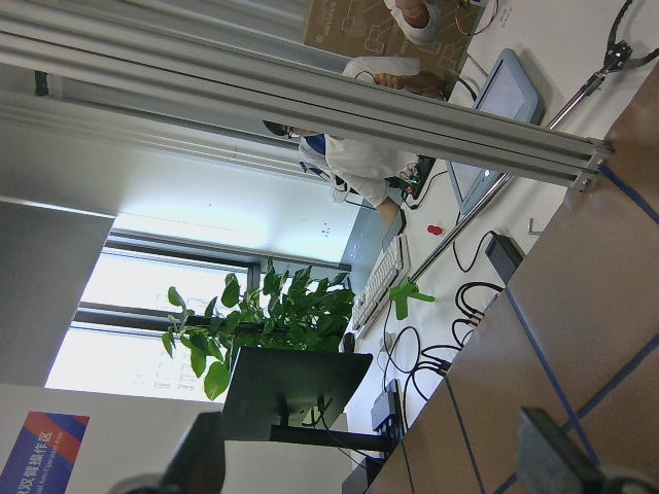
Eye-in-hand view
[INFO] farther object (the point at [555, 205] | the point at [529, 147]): the point at [555, 205]
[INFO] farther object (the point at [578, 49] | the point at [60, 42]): the point at [578, 49]
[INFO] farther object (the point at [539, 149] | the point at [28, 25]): the point at [539, 149]
